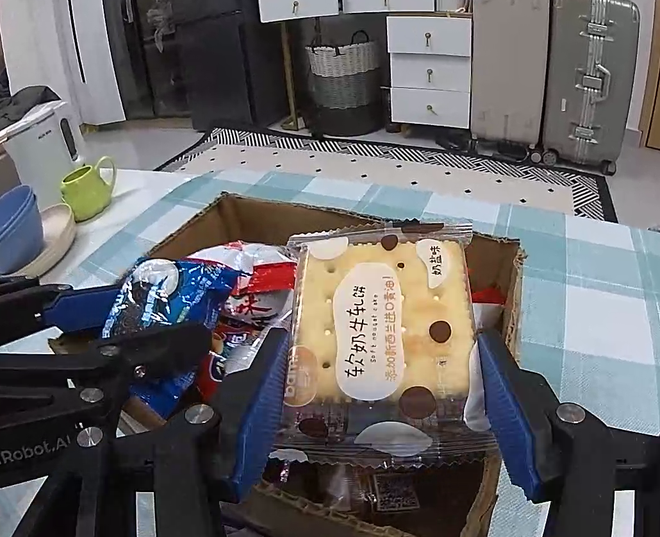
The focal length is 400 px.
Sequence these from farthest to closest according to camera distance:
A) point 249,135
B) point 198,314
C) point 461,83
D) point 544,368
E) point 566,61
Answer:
point 249,135, point 461,83, point 566,61, point 544,368, point 198,314

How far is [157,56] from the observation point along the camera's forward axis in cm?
223.5

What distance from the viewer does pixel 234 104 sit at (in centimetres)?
207.5

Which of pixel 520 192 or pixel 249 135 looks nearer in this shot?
pixel 520 192

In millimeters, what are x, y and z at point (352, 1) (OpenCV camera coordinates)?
(63, -1189, 1472)

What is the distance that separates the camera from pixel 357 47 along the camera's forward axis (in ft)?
5.504

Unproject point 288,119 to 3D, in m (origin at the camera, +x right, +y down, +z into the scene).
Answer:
(-0.260, -0.867, 2.197)

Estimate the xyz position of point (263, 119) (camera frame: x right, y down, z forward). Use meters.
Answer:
(-0.395, -0.839, 2.110)

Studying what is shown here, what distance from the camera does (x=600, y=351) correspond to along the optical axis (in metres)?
0.254

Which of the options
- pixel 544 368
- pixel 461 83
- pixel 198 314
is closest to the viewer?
pixel 198 314

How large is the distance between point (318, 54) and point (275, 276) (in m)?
1.840

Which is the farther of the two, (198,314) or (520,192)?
(520,192)

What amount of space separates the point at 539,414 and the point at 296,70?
230.6 cm

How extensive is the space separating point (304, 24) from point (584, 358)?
2130 mm

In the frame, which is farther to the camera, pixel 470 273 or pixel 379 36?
pixel 379 36

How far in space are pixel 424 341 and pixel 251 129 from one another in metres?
2.232

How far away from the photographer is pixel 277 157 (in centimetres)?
189.4

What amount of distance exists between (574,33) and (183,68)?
84.44 inches

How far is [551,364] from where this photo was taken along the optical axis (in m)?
0.257

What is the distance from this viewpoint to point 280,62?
201.4 centimetres

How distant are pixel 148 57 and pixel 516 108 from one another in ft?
7.880

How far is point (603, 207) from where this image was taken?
1235 mm

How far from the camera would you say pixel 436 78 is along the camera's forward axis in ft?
5.108
